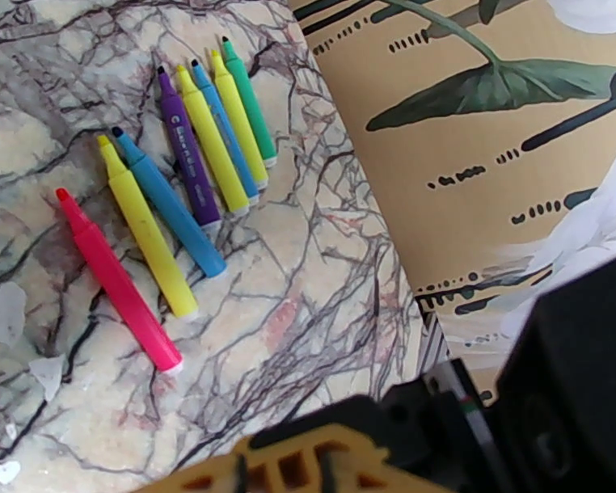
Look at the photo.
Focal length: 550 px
Depth estimate for pixel (340, 57), please.
68.7 cm
How far is it from the pink pen at (118, 284) over to pixel (150, 435)?
8.8 cm
I want to know how far the pink pen at (118, 284) is from the camera.
27.8 cm
If I'm looking through this camera, how far away is pixel (150, 435)?
28.3 cm
Between pixel (142, 28) and pixel (21, 255), what's the distance?
20.9 cm
distance pixel (340, 57) and pixel (411, 145)
15.0 cm
